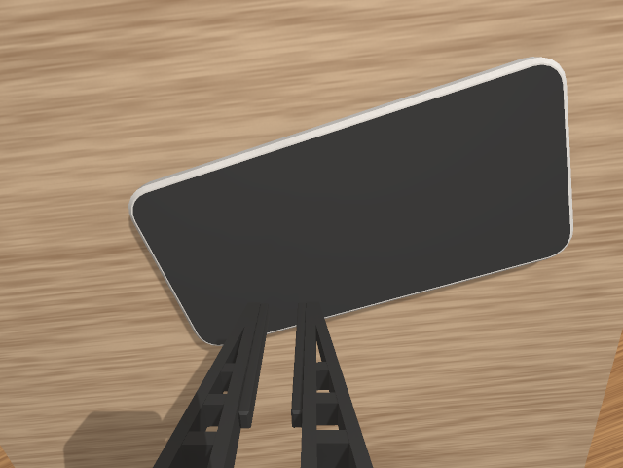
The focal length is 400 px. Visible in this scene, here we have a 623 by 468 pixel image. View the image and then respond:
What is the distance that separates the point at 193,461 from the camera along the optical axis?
74 millimetres

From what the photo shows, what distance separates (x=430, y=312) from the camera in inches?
6.46

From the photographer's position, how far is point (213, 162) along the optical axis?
13.2 cm

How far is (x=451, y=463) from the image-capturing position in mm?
204

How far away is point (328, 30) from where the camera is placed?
0.394ft

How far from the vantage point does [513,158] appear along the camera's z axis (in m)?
0.129

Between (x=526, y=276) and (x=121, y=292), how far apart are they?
0.160 meters

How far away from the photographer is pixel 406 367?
176 millimetres

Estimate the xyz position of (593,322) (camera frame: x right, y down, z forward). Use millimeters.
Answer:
(118, 37, 167)

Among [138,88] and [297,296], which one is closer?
[138,88]

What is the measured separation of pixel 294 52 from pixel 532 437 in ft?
0.678

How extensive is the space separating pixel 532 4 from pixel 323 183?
8.1cm

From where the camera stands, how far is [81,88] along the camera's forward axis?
0.414 ft

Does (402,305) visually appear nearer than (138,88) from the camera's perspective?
No

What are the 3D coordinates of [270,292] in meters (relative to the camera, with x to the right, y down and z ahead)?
(-0.016, 0.022, 0.150)

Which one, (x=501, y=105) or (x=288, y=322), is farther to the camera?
(x=288, y=322)

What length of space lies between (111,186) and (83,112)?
25mm
